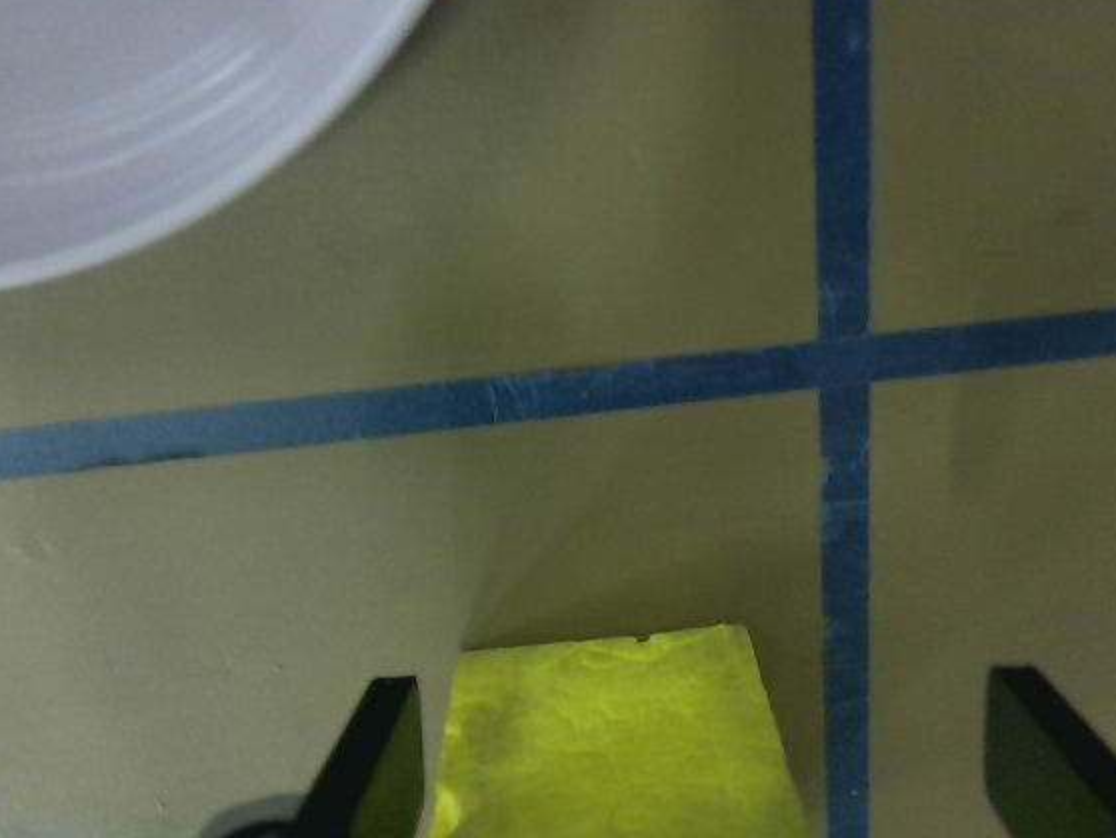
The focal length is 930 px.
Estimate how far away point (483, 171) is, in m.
0.159
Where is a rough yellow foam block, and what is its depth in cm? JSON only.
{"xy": [611, 737], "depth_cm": 16.6}
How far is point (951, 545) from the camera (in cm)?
19.1
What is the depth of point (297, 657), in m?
0.190
